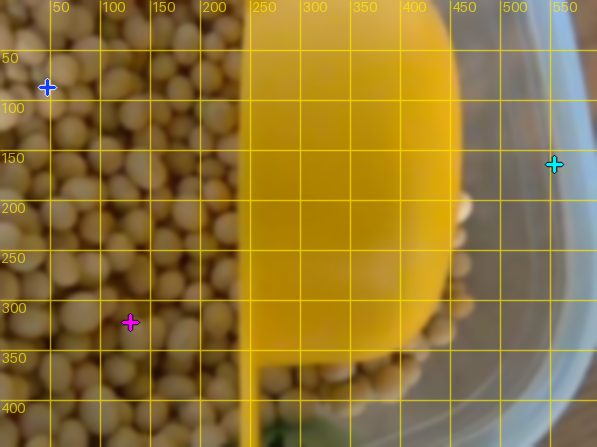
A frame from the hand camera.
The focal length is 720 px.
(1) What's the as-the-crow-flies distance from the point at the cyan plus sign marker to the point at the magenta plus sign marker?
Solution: roughly 8.1 cm
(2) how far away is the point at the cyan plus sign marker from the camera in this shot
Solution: roughly 13.4 cm
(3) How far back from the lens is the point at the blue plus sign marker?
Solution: roughly 11.9 cm
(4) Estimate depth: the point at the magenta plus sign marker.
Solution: roughly 12.2 cm
